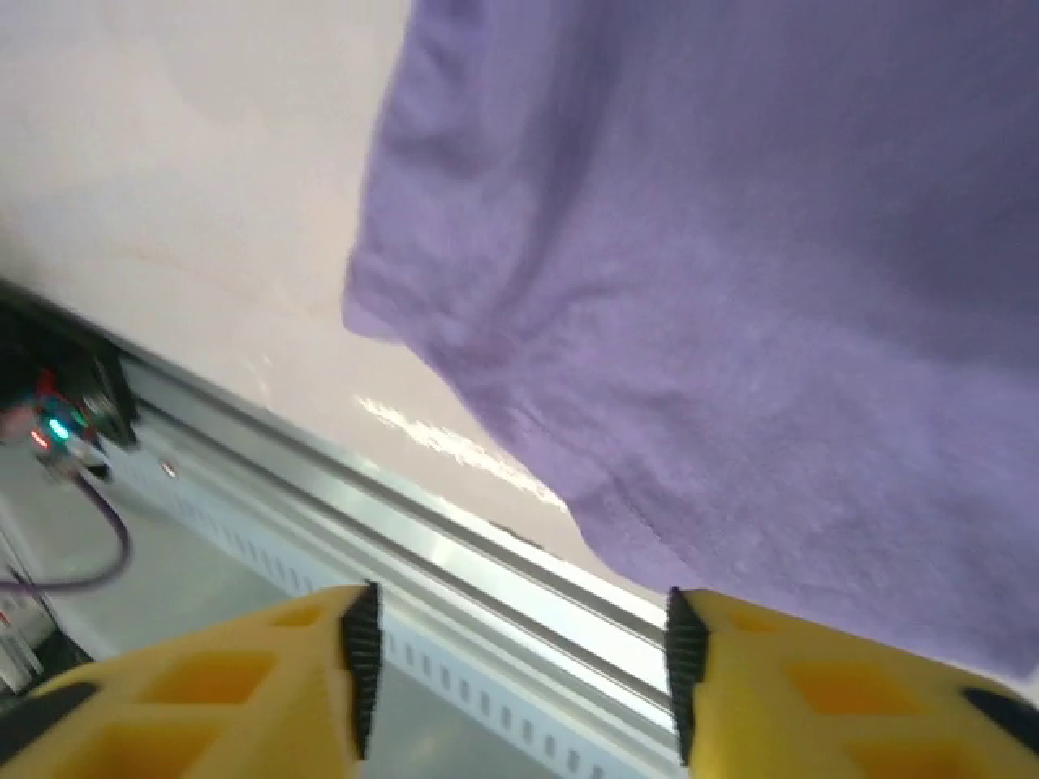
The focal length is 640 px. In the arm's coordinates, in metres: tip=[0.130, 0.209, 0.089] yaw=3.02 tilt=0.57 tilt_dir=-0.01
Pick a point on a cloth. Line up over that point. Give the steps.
Cloth: at (708, 247)
Where the gripper would land: (702, 391)
Offset right in the image ≈ -0.003 m
Offset up in the image ≈ 0.035 m
Image right, in the arm's axes = (cos(yaw), sin(yaw)) = (cos(3.02), sin(3.02)) = (-0.993, 0.121)
Image up, in the arm's axes = (-sin(yaw), cos(yaw)) = (-0.121, -0.993)
Move = offset right × image right + offset up × image up = -0.003 × (-0.993, 0.121) + 0.035 × (-0.121, -0.993) = (-0.001, -0.035) m
Target = tip + move = (0.130, 0.209) + (-0.001, -0.035) = (0.129, 0.174) m
Length of the move = √((-0.001)² + (-0.035)²) = 0.035 m
Lined up before moving (within 0.02 m)? 0.035 ≥ 0.02, so no
